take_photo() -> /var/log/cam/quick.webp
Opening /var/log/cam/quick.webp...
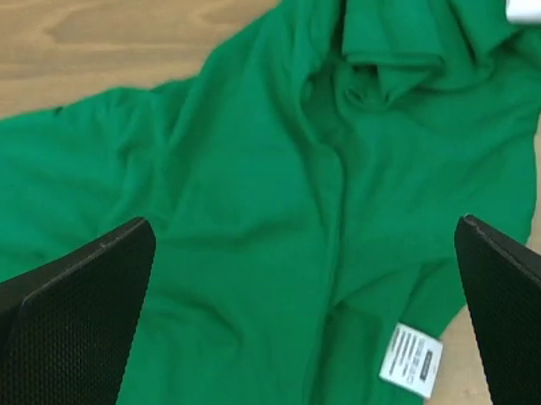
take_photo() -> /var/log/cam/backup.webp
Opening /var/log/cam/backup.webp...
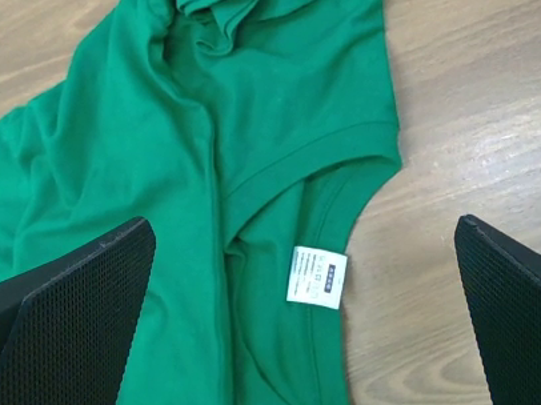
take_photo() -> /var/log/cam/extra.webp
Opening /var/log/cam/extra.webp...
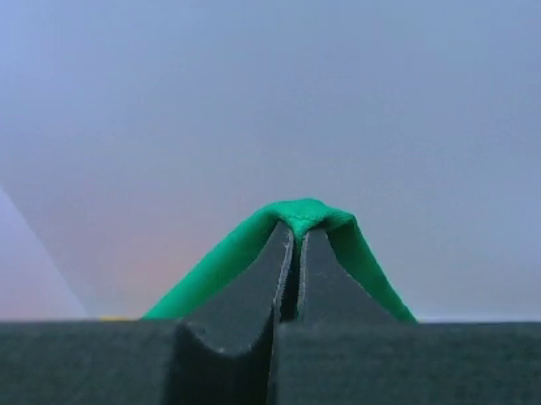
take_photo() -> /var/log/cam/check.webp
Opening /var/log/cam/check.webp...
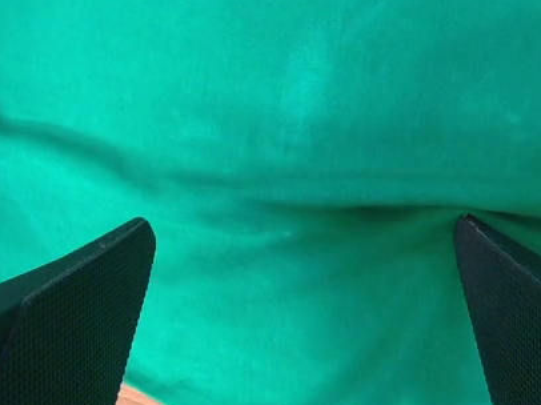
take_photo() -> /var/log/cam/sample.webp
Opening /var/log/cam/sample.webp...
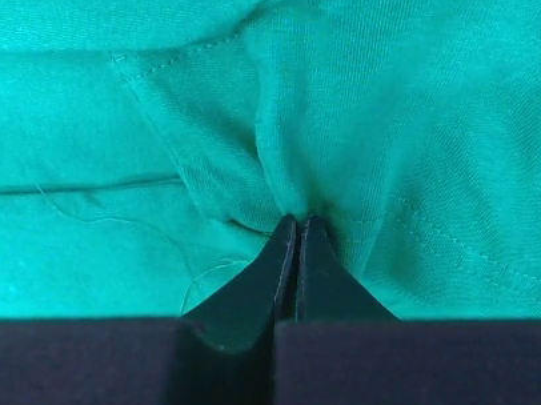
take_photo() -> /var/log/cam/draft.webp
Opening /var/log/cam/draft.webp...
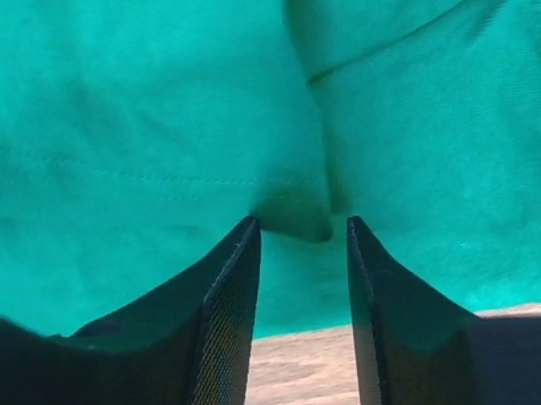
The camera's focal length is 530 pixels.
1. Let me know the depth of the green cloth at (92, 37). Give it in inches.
5.2
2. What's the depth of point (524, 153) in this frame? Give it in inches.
5.1
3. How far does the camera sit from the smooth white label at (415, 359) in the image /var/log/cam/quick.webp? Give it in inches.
11.4
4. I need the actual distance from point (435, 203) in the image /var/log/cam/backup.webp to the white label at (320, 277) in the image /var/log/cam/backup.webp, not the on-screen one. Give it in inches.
3.0
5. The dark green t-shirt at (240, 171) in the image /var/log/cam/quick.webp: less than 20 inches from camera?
yes
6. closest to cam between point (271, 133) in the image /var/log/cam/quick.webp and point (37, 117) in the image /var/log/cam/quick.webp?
point (271, 133) in the image /var/log/cam/quick.webp
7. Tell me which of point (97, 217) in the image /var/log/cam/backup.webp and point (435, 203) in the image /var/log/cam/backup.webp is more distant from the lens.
point (97, 217) in the image /var/log/cam/backup.webp
